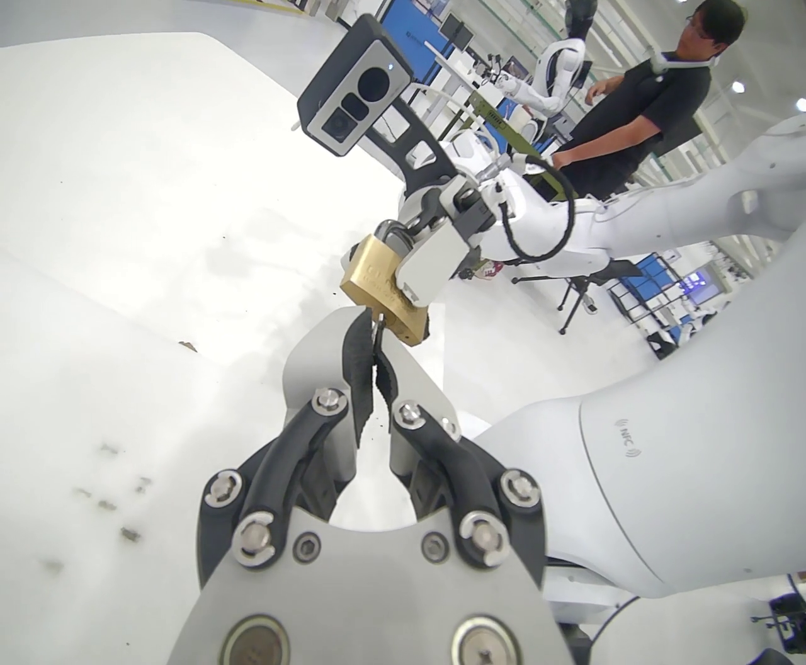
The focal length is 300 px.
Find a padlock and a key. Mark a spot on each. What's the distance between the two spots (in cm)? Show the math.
Padlock: pixel (375, 282), depth ≈ 12.8 cm
Key: pixel (378, 327), depth ≈ 13.2 cm
Gap across the image ≈ 1.9 cm
Depth gap = 13.2 - 12.8 = 0.4 cm
Total distance = sqrt(gap across the image^2 + depth gap^2) = sqrt(1.9^2 + 0.4^2) = 1.9 cm
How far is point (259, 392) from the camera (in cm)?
22.4
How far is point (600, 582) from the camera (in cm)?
29.9
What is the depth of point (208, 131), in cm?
35.5
